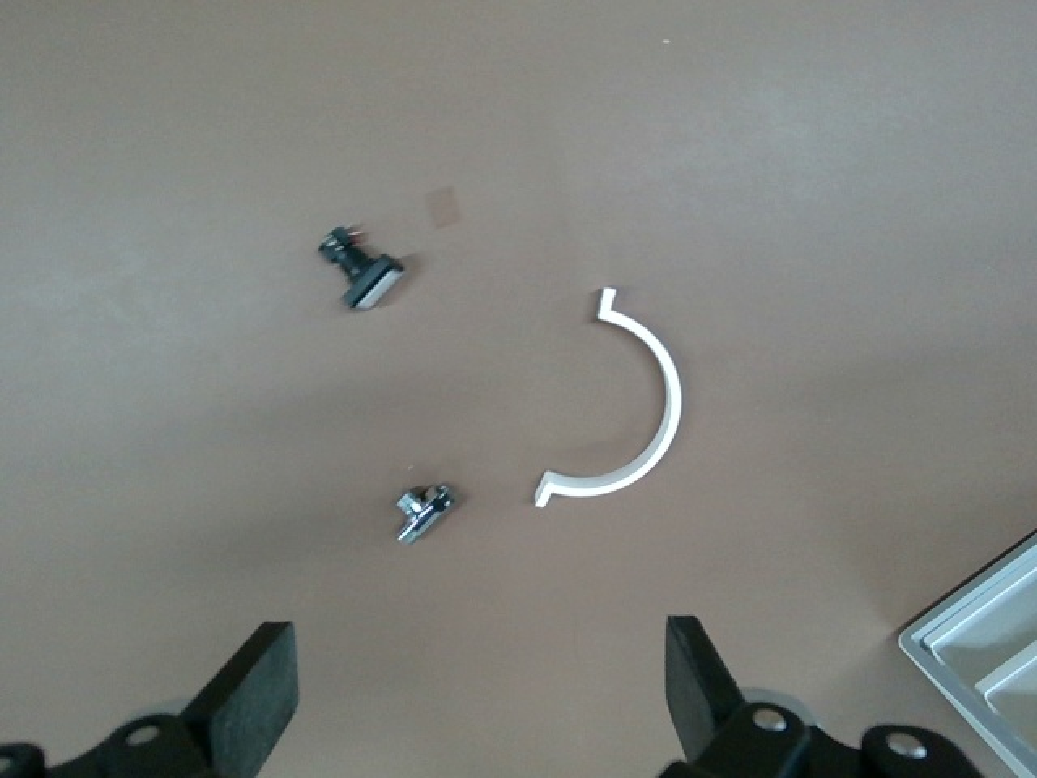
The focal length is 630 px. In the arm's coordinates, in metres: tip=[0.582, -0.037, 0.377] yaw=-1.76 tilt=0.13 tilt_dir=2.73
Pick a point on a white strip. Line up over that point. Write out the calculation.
White strip: at (553, 485)
Where the gripper would land: (524, 374)
Gap right in the picture ≈ 0.024 m
Gap up in the picture ≈ -0.093 m
Picture right, in the arm's axes = (cos(yaw), sin(yaw)) = (cos(-1.76), sin(-1.76)) = (-0.188, -0.982)
Picture up, in the arm's axes = (-sin(yaw), cos(yaw)) = (0.982, -0.188)
Move = gap right × picture right + gap up × picture up = 0.024 × (-0.188, -0.982) + (-0.093) × (0.982, -0.188) = (-0.096, -0.006) m
Goal = tip + move = (0.582, -0.037) + (-0.096, -0.006) = (0.486, -0.043) m
Length of the move = √((-0.096)² + (-0.006)²) = 0.096 m
Lined up before the move (within 0.02 m)? 0.096 ≥ 0.02, so no
